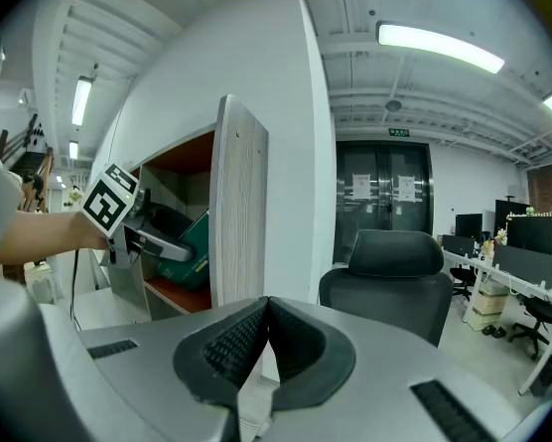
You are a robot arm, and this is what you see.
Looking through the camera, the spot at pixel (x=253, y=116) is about twenty-three centimetres away.
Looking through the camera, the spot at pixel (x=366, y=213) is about two hundred fifty-four centimetres away.
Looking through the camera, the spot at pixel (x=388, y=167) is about two hundred thirty-six centimetres away.
